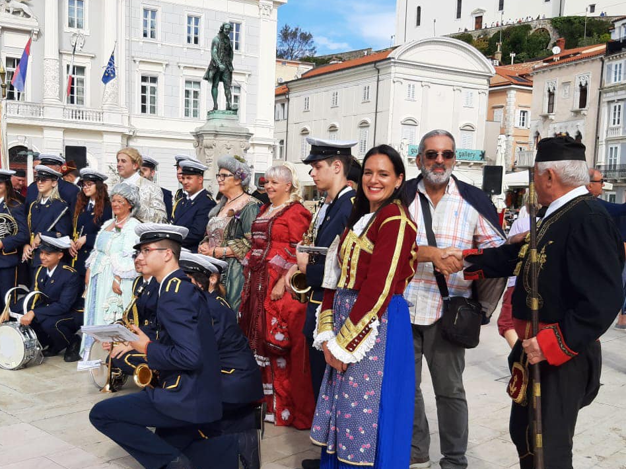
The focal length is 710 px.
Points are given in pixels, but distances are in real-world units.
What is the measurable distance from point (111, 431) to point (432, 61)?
4794 centimetres

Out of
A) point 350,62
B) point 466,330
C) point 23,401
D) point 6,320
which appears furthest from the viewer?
point 350,62

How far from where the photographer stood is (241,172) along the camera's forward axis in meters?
6.28

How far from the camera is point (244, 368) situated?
4416 mm

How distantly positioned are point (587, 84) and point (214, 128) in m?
38.5

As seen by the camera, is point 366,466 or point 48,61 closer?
point 366,466

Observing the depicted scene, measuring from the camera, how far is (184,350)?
12.7ft

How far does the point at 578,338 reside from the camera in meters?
3.19

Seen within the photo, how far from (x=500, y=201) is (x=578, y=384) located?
44.6m

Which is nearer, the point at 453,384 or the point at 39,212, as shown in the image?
the point at 453,384

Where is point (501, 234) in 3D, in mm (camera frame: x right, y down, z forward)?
(1150, 1, 4387)

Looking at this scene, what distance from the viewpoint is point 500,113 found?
55675mm

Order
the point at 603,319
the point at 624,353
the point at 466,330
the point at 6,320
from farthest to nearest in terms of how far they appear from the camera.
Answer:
the point at 624,353 > the point at 6,320 > the point at 466,330 > the point at 603,319

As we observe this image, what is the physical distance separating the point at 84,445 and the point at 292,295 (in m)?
1.86

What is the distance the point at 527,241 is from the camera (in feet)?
11.4

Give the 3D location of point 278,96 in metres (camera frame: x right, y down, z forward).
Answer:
(-2.82, -11.27, 58.29)

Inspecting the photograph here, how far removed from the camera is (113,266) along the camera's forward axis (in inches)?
258

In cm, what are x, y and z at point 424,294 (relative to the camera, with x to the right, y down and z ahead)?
(67, 37, 431)

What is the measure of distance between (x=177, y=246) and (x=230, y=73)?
17.2 m

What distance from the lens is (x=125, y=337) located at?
3.98 metres

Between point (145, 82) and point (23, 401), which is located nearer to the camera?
point (23, 401)

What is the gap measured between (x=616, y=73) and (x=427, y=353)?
46491 mm

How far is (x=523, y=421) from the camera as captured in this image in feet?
11.5
